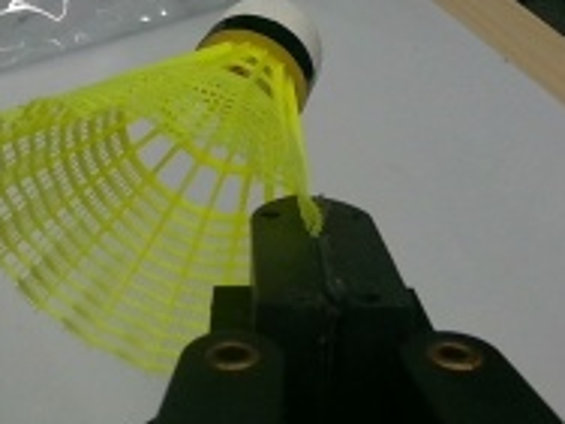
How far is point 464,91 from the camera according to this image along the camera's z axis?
1.273ft

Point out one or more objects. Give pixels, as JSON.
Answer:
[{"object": "shuttlecock", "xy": [142, 196]}]

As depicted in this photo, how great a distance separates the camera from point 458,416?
6.4cm

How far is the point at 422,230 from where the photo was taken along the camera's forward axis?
1.039ft

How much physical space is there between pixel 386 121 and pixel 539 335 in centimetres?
13.5

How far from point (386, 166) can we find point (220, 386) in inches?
11.03

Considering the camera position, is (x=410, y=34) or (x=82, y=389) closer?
(x=82, y=389)

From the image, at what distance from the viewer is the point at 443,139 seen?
0.359m

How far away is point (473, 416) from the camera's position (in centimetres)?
6.4

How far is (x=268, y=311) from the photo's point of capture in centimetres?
8.0

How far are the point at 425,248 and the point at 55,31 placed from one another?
22.6cm

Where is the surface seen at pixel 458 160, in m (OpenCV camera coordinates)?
(0.093, -0.027, 0.351)

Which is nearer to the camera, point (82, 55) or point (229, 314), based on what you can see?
point (229, 314)

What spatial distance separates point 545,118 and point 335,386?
1.141ft

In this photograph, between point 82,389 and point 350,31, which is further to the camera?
point 350,31

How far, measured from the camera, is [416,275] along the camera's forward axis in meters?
0.299

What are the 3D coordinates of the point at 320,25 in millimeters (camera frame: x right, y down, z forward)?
(22, -114, 400)

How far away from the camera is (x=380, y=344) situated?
8.0cm
